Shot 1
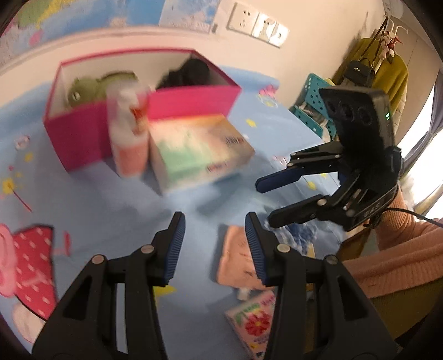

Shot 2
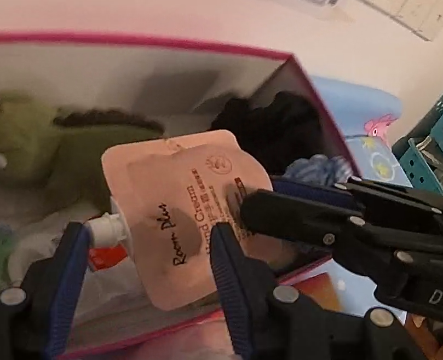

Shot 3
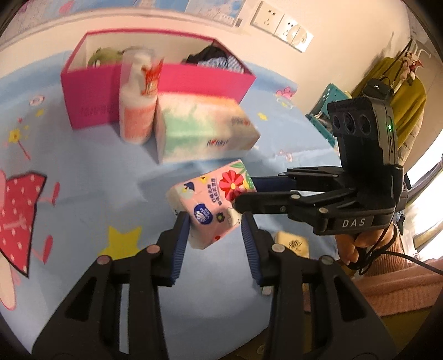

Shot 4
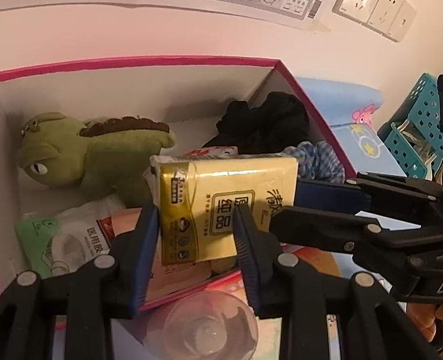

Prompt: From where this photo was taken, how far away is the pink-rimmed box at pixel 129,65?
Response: 7.4 inches

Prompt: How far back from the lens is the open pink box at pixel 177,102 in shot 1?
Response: 7.9 inches

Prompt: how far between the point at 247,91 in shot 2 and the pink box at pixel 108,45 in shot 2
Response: 6.3 inches

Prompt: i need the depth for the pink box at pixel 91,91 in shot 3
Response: 5.7 inches

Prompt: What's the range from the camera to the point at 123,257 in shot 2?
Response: 7.6 inches

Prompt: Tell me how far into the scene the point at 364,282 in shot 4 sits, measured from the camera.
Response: 2.8 inches

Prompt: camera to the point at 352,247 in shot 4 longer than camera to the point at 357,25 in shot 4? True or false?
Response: False

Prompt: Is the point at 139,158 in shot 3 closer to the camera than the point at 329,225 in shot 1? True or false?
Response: True

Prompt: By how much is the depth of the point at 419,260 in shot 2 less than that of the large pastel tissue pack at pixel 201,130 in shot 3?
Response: 3.0 inches

